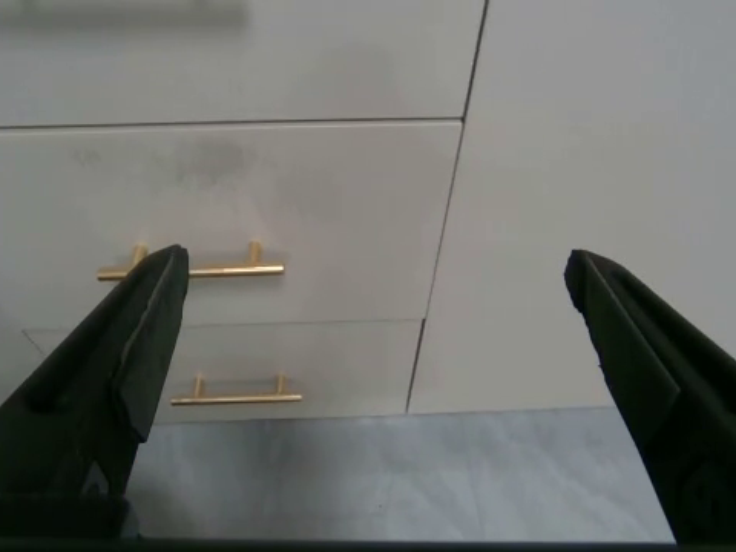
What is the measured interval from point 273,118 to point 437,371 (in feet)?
1.454

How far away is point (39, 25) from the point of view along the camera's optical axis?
282mm

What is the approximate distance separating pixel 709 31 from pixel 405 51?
199mm

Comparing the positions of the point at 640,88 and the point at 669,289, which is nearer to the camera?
the point at 640,88

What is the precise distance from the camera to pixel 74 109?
32.6 centimetres

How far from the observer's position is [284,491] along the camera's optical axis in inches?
28.02

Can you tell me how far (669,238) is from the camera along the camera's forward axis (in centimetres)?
50.0

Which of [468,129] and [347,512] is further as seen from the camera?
[347,512]

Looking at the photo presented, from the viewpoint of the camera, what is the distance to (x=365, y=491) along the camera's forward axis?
712 millimetres

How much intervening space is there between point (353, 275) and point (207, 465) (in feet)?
1.410

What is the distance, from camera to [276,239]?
445mm

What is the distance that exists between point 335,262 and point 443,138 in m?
0.163

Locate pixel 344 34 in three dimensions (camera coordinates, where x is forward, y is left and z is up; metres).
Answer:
(0.311, 0.015, 0.151)

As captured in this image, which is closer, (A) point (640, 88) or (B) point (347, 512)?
(A) point (640, 88)

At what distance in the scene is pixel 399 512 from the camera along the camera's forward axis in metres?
0.695

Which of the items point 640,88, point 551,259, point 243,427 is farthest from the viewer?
point 243,427

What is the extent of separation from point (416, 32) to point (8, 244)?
1.230ft

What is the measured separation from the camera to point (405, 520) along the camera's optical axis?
688 mm

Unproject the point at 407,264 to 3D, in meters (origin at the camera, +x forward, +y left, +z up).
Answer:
(0.498, -0.038, 0.012)

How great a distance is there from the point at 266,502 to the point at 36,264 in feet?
1.485

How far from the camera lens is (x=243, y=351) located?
0.592 meters

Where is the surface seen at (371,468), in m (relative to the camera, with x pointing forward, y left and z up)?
(0.733, -0.005, -0.281)

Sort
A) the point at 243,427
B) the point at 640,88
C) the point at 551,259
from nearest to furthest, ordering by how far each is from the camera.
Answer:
the point at 640,88 < the point at 551,259 < the point at 243,427
